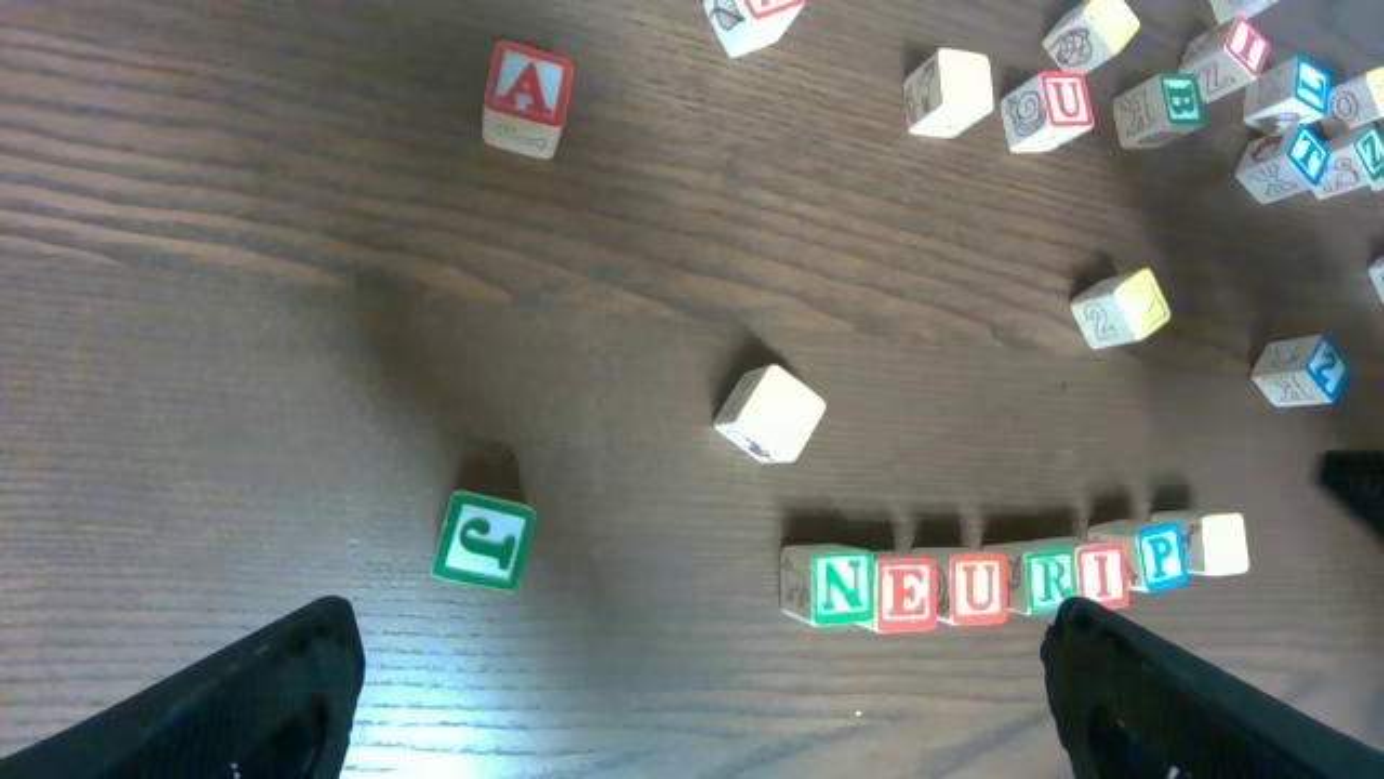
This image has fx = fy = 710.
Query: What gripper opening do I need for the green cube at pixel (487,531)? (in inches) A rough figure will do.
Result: approx. 1 inch
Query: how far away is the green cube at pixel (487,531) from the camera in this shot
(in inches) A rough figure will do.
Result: approx. 10 inches
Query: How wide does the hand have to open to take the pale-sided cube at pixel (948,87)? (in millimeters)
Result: approx. 42 millimeters
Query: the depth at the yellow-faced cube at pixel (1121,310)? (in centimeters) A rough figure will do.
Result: approx. 36 centimeters
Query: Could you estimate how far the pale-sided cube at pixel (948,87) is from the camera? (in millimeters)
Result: approx. 334 millimeters
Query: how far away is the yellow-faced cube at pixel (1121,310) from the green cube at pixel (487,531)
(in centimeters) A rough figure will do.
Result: approx. 32 centimeters
